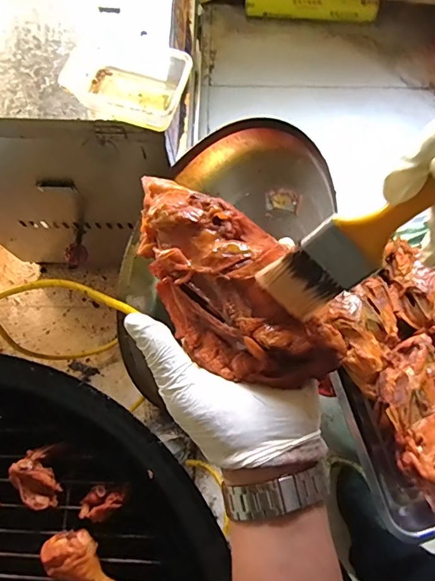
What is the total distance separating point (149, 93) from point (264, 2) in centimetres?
115.0

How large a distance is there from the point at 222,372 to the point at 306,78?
153.5 centimetres

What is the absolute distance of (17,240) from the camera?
1.19m

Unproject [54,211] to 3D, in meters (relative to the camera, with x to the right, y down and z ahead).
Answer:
(-0.363, -0.177, 1.019)

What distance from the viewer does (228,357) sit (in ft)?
1.01

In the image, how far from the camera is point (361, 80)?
155.3 centimetres

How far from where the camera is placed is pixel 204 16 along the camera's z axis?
1587mm

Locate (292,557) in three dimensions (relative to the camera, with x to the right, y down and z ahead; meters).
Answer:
(0.046, 0.163, 0.276)

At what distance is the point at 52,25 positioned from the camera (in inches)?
29.10

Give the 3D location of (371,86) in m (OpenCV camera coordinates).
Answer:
(0.532, -0.705, 1.543)

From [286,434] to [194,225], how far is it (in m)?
0.15

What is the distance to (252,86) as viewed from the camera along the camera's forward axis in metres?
1.57

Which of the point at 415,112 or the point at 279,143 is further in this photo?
the point at 415,112

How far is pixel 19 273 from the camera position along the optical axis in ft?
4.56

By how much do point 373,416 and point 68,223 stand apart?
76.7 cm

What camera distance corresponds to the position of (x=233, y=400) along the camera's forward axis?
11.42 inches

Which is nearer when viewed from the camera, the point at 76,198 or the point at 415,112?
the point at 76,198

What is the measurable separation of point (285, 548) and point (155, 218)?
23.3cm

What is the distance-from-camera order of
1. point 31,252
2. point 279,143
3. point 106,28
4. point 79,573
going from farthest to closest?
point 31,252 > point 279,143 > point 106,28 > point 79,573

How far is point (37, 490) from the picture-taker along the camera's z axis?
542 millimetres

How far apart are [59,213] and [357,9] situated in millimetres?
1260

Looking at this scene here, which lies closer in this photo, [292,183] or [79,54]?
[79,54]

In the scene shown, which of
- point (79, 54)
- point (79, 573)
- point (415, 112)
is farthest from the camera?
point (415, 112)
